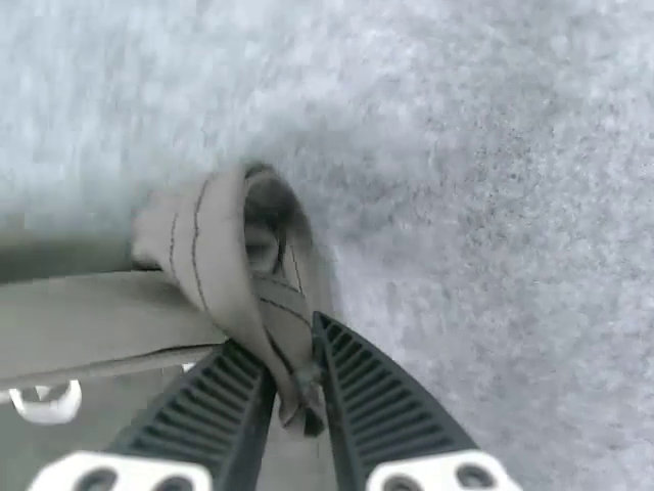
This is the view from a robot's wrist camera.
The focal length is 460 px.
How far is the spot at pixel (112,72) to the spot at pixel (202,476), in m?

around 0.187m

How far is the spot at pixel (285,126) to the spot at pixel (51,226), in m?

around 0.109m

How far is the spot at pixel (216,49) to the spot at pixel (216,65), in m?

around 0.007m

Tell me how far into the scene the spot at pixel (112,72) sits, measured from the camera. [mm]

around 201mm

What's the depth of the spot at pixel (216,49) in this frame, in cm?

around 20.4cm

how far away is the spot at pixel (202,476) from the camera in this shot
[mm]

around 73mm

